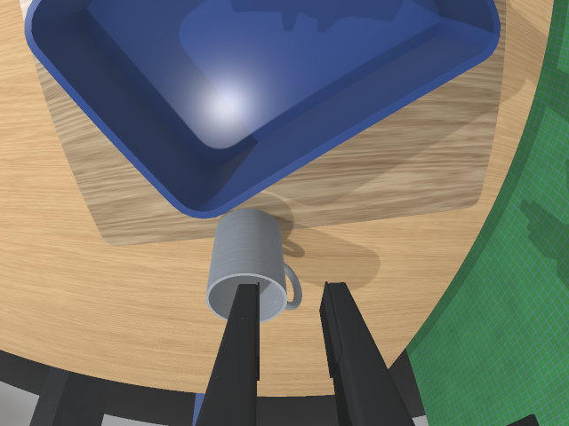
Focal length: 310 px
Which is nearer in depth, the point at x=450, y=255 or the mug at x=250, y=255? The mug at x=250, y=255.
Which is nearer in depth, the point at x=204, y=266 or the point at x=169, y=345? The point at x=204, y=266.
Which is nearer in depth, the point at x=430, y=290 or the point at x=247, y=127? The point at x=247, y=127.
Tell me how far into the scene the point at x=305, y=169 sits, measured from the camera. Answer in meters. 0.338 m.
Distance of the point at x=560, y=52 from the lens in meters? 0.345 m.
